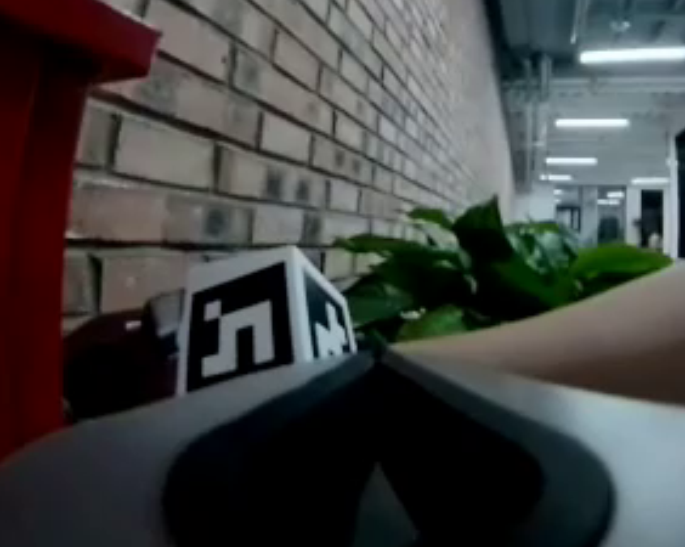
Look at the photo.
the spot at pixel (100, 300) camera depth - 290 mm
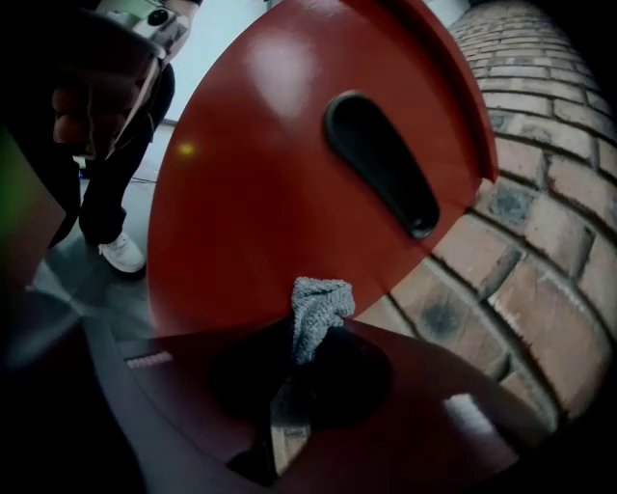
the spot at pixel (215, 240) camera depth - 90 mm
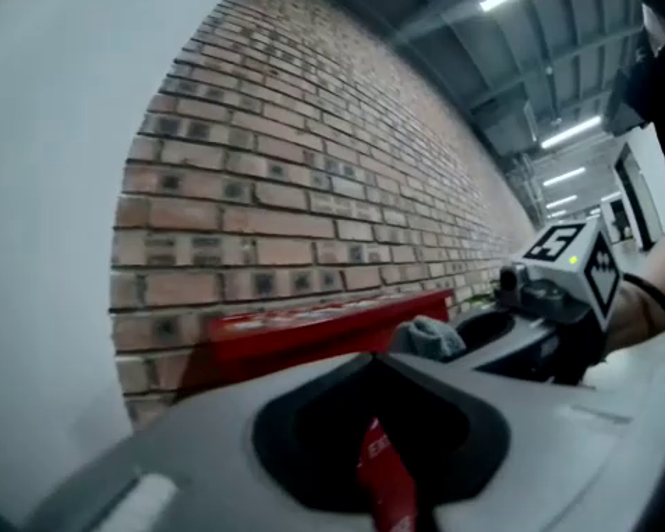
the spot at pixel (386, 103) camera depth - 800 mm
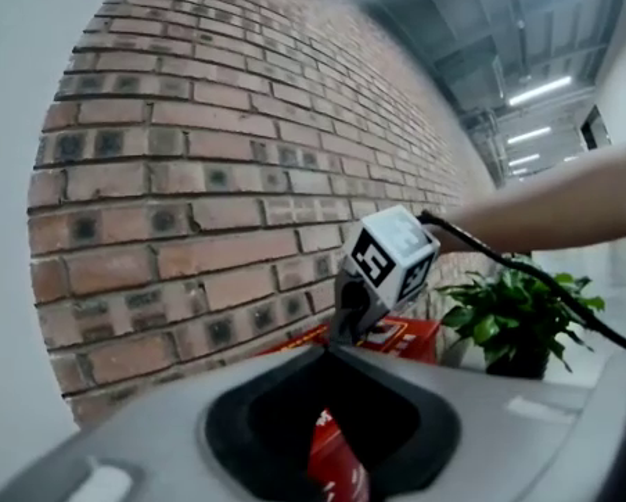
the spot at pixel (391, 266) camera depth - 188 mm
